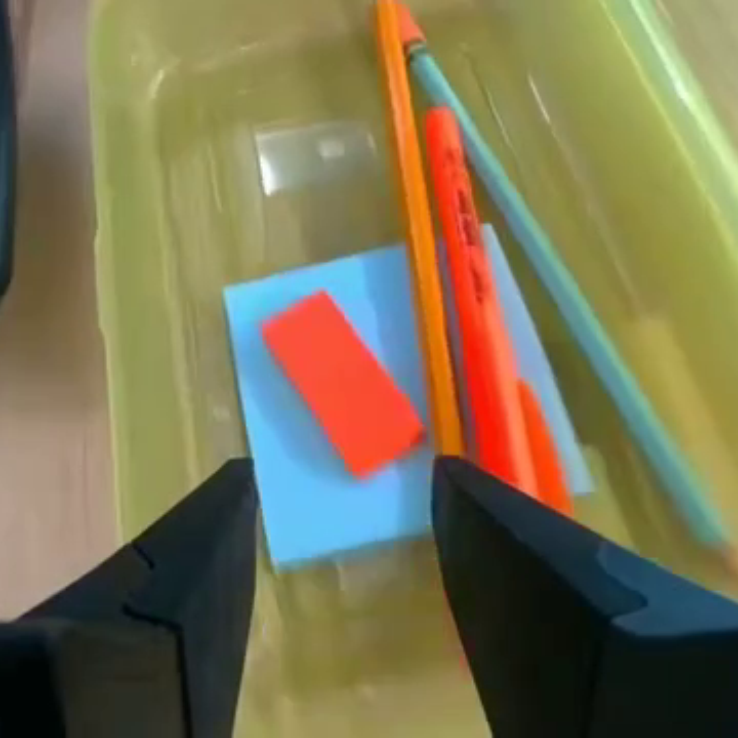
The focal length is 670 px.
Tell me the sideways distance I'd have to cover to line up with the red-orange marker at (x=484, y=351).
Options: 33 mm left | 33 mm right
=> 33 mm right
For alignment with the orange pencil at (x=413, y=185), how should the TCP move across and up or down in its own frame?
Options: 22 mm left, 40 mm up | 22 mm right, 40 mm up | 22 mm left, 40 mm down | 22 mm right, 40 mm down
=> 22 mm right, 40 mm up
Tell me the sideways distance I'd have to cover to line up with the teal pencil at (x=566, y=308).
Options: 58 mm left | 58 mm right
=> 58 mm right
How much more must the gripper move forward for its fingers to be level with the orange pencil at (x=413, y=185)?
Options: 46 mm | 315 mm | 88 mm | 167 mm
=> 88 mm
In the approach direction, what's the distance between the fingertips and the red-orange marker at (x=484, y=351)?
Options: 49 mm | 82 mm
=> 49 mm
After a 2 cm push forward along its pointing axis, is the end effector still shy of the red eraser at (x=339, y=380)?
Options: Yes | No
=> Yes
